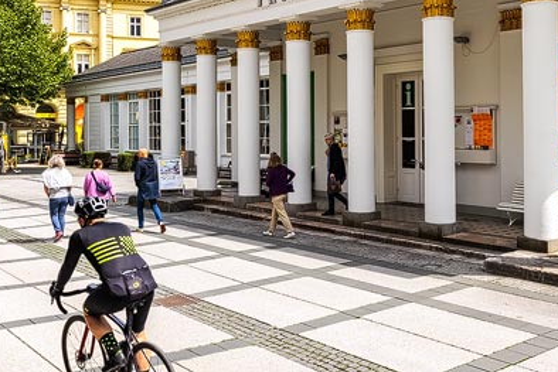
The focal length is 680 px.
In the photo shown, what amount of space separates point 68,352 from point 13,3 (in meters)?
33.6

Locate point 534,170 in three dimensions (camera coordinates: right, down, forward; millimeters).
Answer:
(4018, -275, 10543)

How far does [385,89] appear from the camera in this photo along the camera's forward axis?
672 inches

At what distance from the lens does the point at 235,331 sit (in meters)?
7.91

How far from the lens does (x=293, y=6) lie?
1508 cm

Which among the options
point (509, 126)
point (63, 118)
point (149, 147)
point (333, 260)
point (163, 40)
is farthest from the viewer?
point (63, 118)

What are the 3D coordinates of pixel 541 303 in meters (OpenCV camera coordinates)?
(3.36, 1.46, 8.82)

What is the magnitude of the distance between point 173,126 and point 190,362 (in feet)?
46.6

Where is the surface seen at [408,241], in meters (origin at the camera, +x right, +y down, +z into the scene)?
(2.42, 0.97, 12.73)

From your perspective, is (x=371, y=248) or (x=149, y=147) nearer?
(x=371, y=248)

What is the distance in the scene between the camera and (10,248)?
43.7ft

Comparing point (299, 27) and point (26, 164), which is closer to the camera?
point (299, 27)

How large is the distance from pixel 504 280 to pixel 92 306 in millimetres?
6622

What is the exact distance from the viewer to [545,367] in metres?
6.63

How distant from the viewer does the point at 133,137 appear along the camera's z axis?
36153 millimetres

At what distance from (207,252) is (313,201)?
5866 mm

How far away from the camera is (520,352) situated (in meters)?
7.04

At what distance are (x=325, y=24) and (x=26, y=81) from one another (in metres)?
20.7

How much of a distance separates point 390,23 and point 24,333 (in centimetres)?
1165

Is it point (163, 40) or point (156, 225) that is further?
point (163, 40)

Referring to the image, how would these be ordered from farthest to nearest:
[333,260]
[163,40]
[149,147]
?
[149,147]
[163,40]
[333,260]

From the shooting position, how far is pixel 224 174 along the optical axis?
26.1 meters

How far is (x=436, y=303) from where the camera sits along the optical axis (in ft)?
29.3
